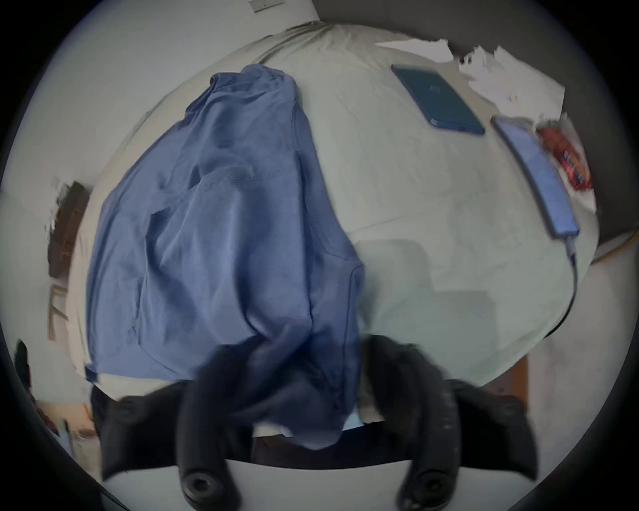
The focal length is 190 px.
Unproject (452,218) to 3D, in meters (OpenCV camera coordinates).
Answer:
(0.092, -0.026, 0.109)

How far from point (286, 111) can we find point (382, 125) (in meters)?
0.10

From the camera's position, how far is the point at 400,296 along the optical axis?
0.348 ft

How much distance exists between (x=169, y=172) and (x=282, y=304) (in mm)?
273

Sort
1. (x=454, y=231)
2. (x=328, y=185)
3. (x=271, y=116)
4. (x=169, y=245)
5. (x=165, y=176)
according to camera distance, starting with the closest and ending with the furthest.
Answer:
(x=454, y=231) → (x=328, y=185) → (x=271, y=116) → (x=169, y=245) → (x=165, y=176)

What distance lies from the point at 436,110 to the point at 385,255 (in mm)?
170

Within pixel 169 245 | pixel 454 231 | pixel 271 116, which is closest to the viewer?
pixel 454 231

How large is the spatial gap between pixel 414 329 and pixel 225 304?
0.15 metres

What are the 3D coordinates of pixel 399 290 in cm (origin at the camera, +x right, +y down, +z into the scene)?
(4.8, 2.1, 10.7)

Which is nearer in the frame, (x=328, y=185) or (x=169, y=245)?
(x=328, y=185)

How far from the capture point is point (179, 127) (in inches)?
9.83

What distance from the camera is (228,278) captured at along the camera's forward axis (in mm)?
153

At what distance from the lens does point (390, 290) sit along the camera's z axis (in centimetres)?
10.8

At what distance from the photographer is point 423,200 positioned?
116mm

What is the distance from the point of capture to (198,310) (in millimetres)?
171

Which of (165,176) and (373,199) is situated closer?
(373,199)

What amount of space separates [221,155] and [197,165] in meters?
0.05

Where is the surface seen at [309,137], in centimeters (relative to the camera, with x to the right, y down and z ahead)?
(-1.0, -10.6, 14.9)

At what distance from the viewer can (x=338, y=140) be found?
0.466 feet

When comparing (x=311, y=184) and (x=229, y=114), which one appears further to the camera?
(x=229, y=114)

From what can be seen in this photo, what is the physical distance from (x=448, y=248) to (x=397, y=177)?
62mm

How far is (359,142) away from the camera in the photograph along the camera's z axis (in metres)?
0.14

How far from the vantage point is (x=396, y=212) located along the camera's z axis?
0.12m
